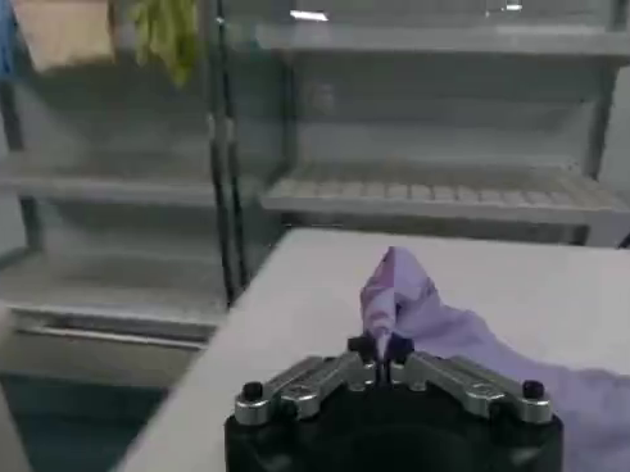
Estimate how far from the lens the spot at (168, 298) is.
Close to 1.320m.
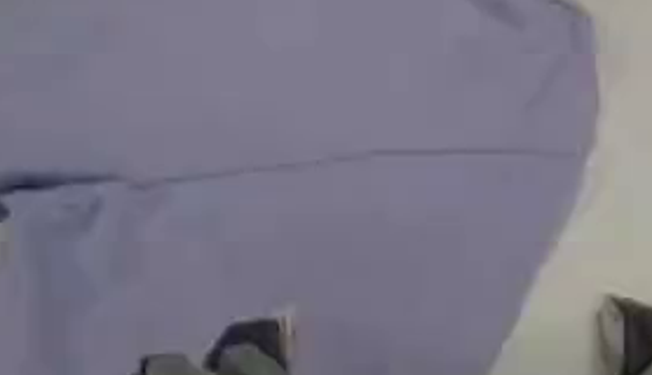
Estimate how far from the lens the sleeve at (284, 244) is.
Close to 0.278m.
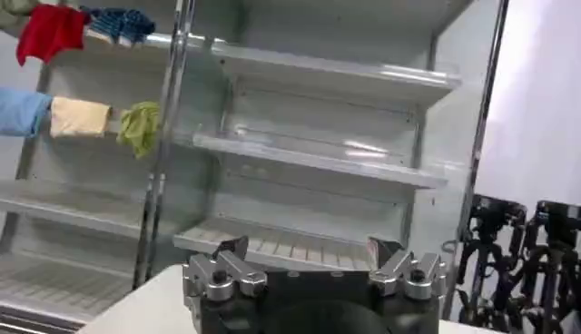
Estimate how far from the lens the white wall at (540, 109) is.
Close to 1.560m.
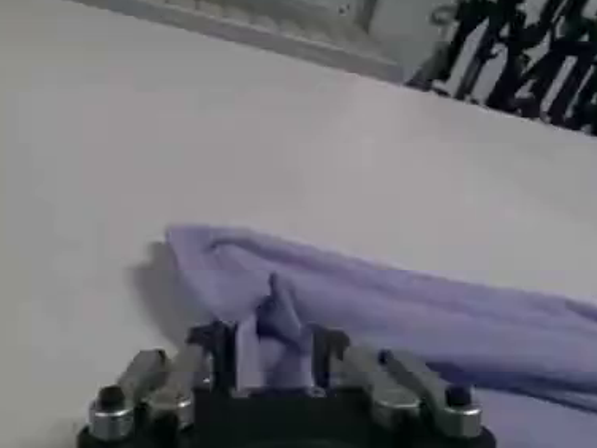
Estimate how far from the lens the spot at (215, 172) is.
Close to 0.358m.
